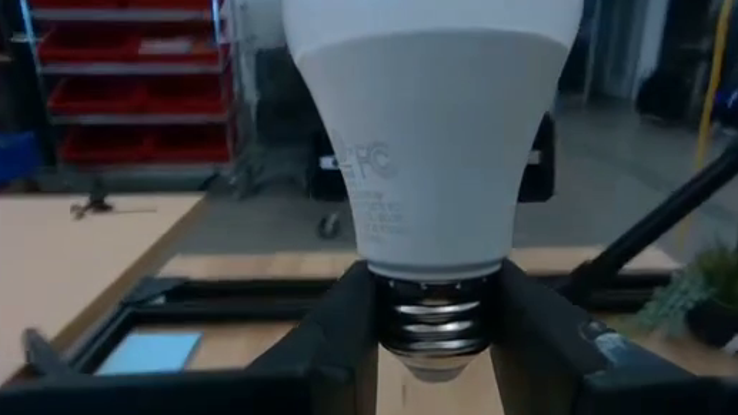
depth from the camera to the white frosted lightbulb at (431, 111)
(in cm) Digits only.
7.9

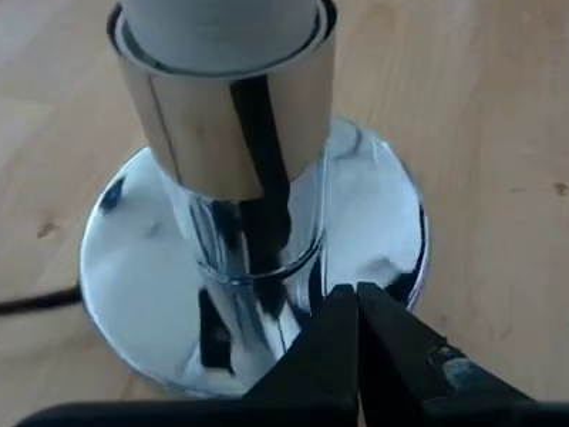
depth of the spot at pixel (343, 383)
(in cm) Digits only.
6.1

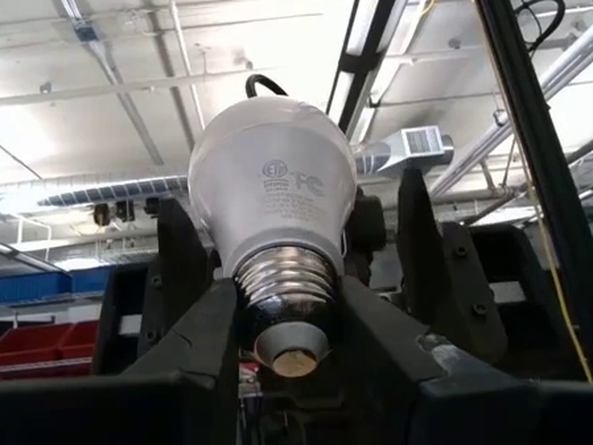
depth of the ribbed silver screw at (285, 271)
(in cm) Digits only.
9.9

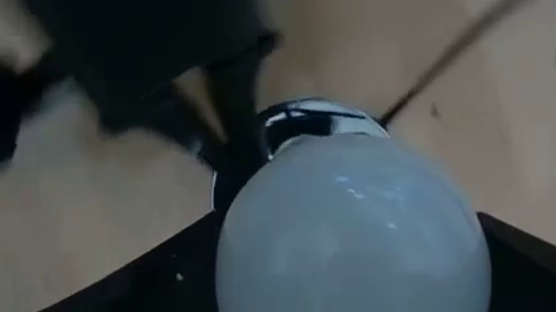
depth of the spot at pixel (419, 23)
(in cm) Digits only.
21.9

